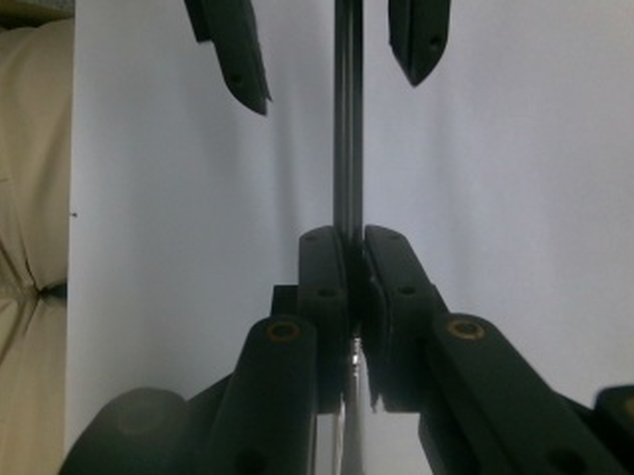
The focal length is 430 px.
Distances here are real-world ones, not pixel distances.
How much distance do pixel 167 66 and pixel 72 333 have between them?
12.4 cm

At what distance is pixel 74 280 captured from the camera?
0.180 m

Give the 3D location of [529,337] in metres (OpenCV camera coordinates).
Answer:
(0.087, 0.041, 0.176)

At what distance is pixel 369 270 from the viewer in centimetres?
8.6

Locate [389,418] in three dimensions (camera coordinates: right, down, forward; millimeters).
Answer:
(29, 72, 171)

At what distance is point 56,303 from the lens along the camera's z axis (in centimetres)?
32.2

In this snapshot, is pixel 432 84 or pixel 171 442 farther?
pixel 432 84

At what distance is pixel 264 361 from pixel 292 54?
16.6 centimetres

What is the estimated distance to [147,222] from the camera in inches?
7.25

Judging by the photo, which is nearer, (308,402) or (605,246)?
(308,402)

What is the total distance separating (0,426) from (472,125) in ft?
1.037

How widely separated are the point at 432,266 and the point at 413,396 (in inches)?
4.33

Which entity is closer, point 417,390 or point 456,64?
point 417,390

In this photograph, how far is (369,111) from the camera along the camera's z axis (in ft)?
0.623

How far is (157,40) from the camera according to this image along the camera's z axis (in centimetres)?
19.6

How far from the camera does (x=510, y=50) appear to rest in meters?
0.193

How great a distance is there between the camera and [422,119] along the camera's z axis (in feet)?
0.620

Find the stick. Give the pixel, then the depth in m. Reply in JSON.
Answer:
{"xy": [347, 119], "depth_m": 0.090}
